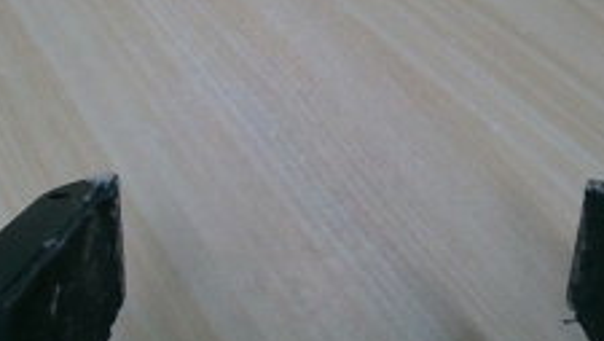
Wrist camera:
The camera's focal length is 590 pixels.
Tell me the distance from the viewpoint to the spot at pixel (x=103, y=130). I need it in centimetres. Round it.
14
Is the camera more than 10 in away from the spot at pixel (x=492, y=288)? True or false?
false
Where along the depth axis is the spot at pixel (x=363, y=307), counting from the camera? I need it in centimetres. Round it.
12
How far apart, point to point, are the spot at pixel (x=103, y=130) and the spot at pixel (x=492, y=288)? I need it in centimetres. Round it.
10
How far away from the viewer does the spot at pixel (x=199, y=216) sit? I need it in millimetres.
129
